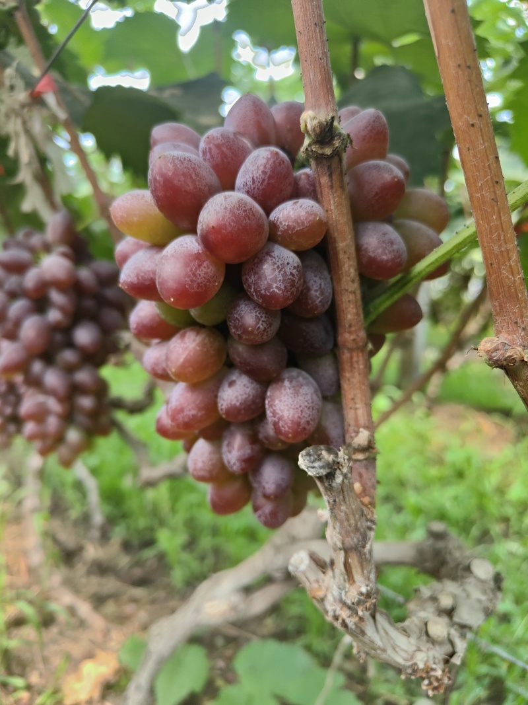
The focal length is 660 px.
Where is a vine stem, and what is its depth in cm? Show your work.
Position in the image: (441, 358)
Edges: (377, 427), (486, 287)
Size in pixels = sqrt((486 - 377)**2 + (427 - 287)**2) = 177 px
True size ~ 12.3 cm
Depth = focal length * true size / size in pixels = 660 * 12.3 / 177 = 45.9 cm
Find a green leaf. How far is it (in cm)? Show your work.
Position in the image: (405, 117)
Edges: (373, 71), (439, 172)
Size in pixels = sqrt((439 - 373)**2 + (172 - 71)**2) = 121 px
True size ~ 7.2 cm
Depth = focal length * true size / size in pixels = 660 * 7.2 / 121 = 39.3 cm
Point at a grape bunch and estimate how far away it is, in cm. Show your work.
Position in the image: (259, 291)
Edges: (227, 513), (286, 104)
Size in pixels = sqrt((286 - 227)**2 + (513 - 104)**2) = 413 px
True size ~ 17.2 cm
Depth = focal length * true size / size in pixels = 660 * 17.2 / 413 = 27.5 cm
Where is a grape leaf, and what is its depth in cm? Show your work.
Position in the image: (125, 123)
Edges: (98, 88), (147, 168)
Size in pixels = sqrt((147 - 98)**2 + (168 - 88)**2) = 94 px
True size ~ 6.0 cm
Depth = focal length * true size / size in pixels = 660 * 6.0 / 94 = 42.1 cm
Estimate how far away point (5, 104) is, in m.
0.368
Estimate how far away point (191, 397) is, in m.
0.290
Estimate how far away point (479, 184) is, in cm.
23.5
